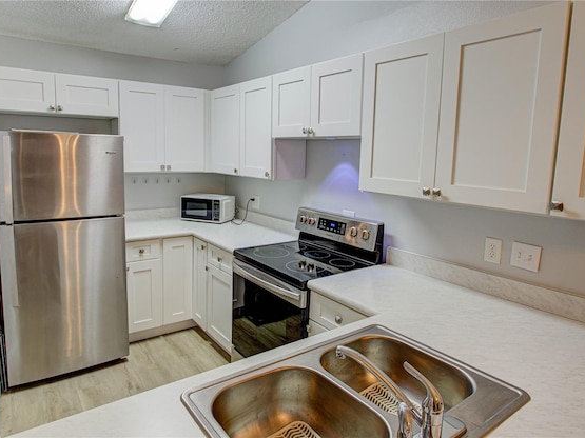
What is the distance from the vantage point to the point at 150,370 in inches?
112

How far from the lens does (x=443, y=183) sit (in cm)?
171

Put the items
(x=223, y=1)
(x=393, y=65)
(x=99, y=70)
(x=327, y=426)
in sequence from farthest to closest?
1. (x=99, y=70)
2. (x=223, y=1)
3. (x=393, y=65)
4. (x=327, y=426)

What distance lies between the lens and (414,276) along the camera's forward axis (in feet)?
7.14

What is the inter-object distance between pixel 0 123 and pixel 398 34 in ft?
9.57

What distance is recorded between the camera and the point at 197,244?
3.22m

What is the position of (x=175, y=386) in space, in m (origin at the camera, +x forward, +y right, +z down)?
(1.09, -0.32, 0.46)

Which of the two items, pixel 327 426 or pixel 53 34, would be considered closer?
pixel 327 426

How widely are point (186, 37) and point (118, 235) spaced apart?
1.72 meters

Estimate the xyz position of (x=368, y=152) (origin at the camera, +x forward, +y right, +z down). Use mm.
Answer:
(2041, 389, -343)

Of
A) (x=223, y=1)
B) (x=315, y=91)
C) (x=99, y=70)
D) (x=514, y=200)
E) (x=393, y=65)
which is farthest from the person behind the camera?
(x=99, y=70)

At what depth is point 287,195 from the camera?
3271 mm

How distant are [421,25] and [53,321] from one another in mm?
2897

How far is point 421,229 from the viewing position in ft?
7.30

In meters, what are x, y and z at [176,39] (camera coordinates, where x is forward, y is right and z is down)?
(3.29, -0.96, -1.49)

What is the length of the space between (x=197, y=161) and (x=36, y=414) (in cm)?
221

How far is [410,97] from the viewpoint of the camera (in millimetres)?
1825

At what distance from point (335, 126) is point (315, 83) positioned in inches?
12.7

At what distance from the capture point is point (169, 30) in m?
3.13

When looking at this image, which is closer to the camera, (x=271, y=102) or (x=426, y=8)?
(x=426, y=8)

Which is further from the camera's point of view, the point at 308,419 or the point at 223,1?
the point at 223,1

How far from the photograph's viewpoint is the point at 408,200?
2.28 m

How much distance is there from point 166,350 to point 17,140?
5.90 feet
